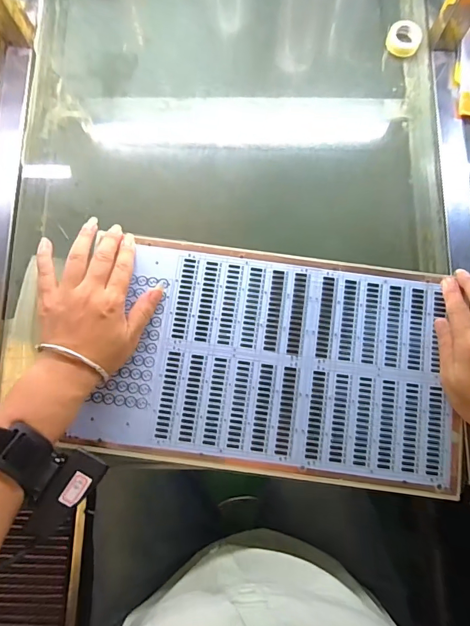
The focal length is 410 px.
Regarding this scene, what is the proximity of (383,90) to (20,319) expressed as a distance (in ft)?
1.567

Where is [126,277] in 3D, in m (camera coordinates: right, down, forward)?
(-0.106, -0.034, 0.408)

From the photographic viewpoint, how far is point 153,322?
43.0 cm

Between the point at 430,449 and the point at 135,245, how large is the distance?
36.5 cm

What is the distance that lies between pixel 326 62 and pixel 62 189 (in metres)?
0.340

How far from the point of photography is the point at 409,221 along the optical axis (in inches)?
17.67

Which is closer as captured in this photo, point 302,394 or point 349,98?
point 302,394

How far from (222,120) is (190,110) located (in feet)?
0.130

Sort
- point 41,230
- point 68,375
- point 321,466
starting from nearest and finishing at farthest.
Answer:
point 68,375
point 321,466
point 41,230

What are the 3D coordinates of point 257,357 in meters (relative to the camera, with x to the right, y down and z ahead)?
(0.023, 0.045, 0.421)

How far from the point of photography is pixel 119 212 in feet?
1.502

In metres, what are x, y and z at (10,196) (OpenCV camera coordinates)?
(-0.241, -0.126, 0.453)

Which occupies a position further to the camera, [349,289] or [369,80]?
[369,80]

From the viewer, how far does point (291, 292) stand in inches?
16.95

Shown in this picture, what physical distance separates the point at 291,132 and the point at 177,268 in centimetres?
20.3

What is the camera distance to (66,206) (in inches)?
17.98

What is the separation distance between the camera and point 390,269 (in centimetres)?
43.9

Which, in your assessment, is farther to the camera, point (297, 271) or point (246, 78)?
point (246, 78)

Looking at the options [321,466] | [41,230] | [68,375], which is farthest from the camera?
[41,230]

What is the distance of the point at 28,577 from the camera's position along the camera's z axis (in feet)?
2.066

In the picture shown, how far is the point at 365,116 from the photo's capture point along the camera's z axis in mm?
467

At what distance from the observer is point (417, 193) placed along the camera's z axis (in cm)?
45.1

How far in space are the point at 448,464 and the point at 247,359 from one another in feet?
0.731
